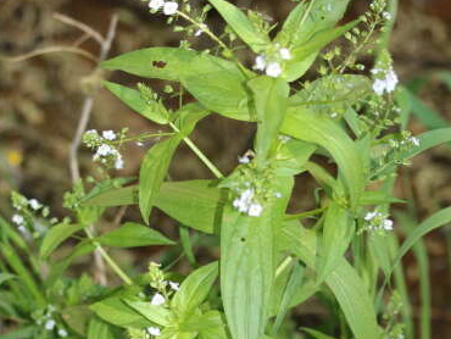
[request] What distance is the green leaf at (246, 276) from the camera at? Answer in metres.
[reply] approximately 0.70 metres
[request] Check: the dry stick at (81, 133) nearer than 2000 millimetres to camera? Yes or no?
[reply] yes
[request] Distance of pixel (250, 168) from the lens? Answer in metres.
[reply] approximately 0.71 metres
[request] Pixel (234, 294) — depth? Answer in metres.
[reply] approximately 0.70 metres
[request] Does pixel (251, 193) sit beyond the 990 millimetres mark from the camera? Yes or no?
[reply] no
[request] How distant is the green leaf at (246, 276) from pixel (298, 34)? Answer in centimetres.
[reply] approximately 11 centimetres
